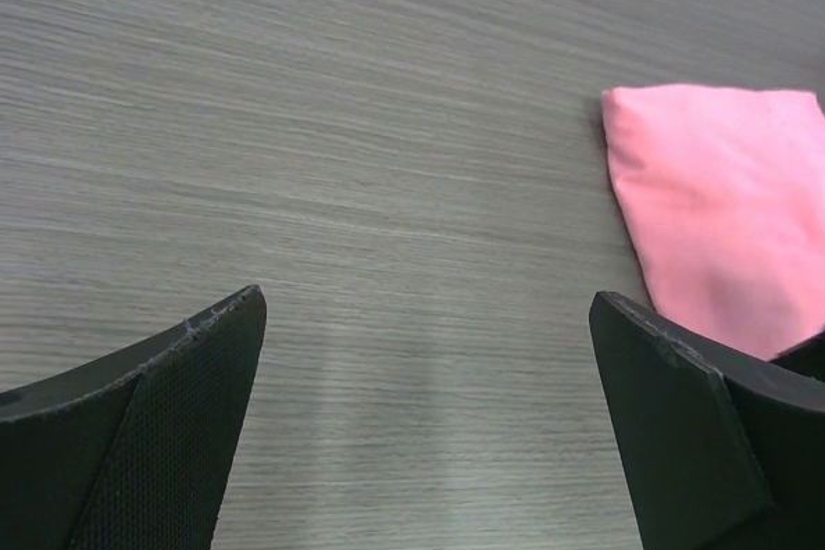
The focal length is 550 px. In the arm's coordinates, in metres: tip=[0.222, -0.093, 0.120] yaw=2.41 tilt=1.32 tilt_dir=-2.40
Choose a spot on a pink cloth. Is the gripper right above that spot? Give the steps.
Pink cloth: pixel (752, 218)
Spot straight below the gripper: (355, 376)
Error right in the picture ≈ 0.244 m
Error up in the picture ≈ 0.107 m
Picture right, in the arm's axes = (cos(yaw), sin(yaw)) = (cos(2.41), sin(2.41)) = (-0.744, 0.668)
Picture up, in the arm's axes = (-sin(yaw), cos(yaw)) = (-0.668, -0.744)
Move = error right × picture right + error up × picture up = 0.244 × (-0.744, 0.668) + 0.107 × (-0.668, -0.744) = (-0.253, 0.083) m
Goal = tip + move = (0.222, -0.093) + (-0.253, 0.083) = (-0.031, -0.010) m
Distance to move = √((-0.253)² + 0.083²) = 0.266 m
Lined up (within 0.02 m)? 0.266 ≥ 0.02, so no
